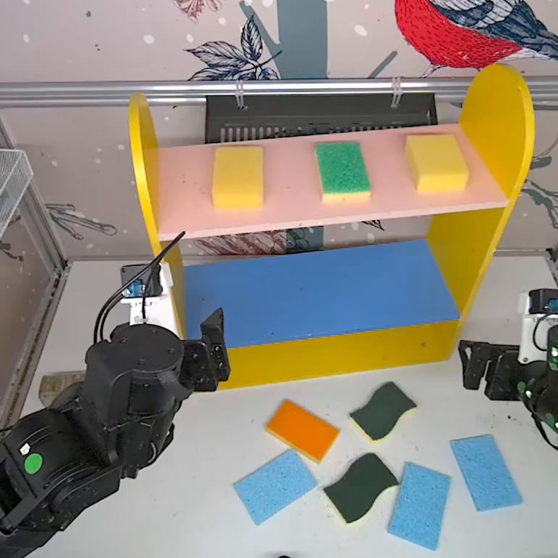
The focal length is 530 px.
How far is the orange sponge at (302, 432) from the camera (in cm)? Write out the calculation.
Endpoints: (272, 415), (333, 450)
Actual size ~ 12.3 cm
Size in the image = sqrt((333 - 272)**2 + (450 - 415)**2) = 70 px
Depth = focal length * actual size / size in the image = 530 * 12.3 / 70 = 93.1 cm
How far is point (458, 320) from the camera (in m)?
0.958
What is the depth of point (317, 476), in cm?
89.8
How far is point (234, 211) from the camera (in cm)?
72.8
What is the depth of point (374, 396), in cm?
98.0
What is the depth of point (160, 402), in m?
0.424
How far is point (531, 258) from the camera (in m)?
1.236
